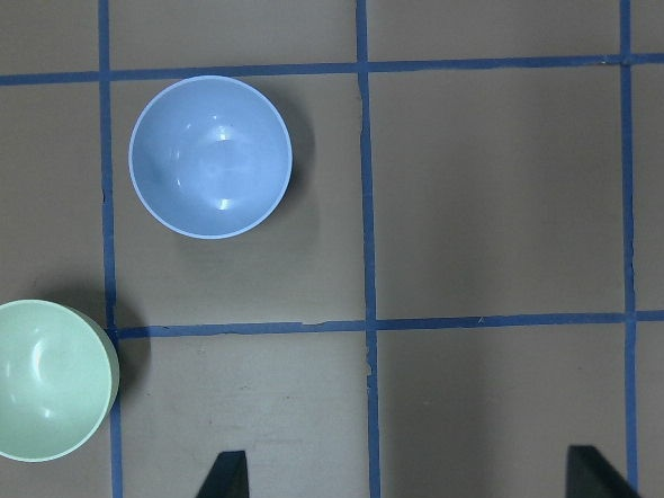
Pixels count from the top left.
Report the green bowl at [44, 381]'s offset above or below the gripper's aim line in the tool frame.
The gripper should go 0.079 m down.
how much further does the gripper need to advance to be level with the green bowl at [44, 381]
I'd say 0.312 m.
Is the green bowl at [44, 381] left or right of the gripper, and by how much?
0.310 m left or so.
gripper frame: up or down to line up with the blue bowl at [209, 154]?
You'd move up.
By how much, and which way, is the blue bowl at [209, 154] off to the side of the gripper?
0.156 m left or so.
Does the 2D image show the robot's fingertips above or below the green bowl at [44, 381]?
The robot's fingertips appear below the green bowl at [44, 381] in the 2D image.
